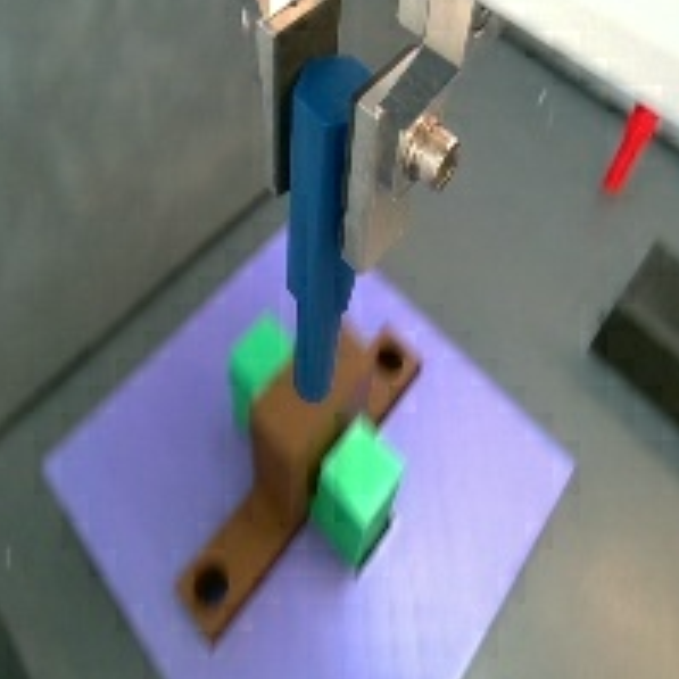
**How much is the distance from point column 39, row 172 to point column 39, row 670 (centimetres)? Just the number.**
25.0

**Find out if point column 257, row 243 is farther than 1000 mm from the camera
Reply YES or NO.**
NO

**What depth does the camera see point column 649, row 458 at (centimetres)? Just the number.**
40.8

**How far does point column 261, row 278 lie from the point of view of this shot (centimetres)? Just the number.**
38.2

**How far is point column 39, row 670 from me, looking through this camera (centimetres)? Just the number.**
31.0

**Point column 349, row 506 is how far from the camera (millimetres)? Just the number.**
261

